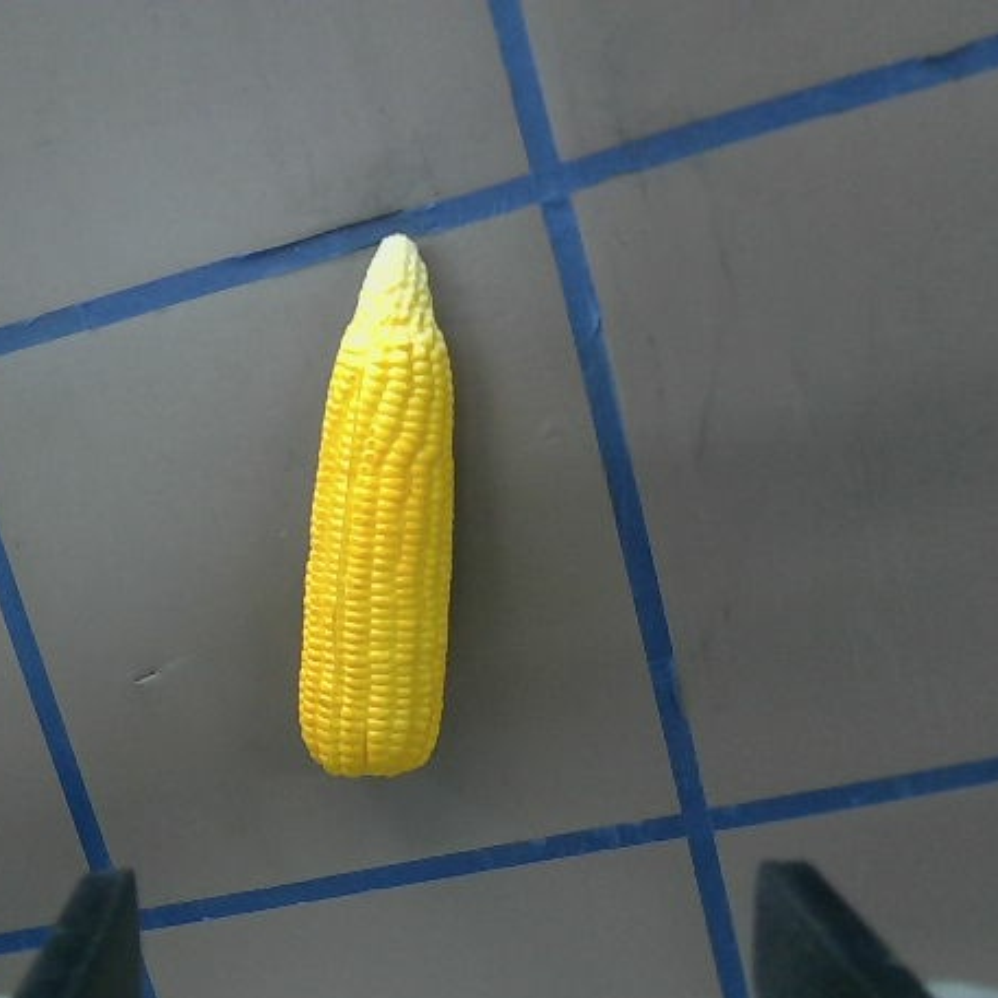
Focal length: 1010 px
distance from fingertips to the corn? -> Around 7.1 in
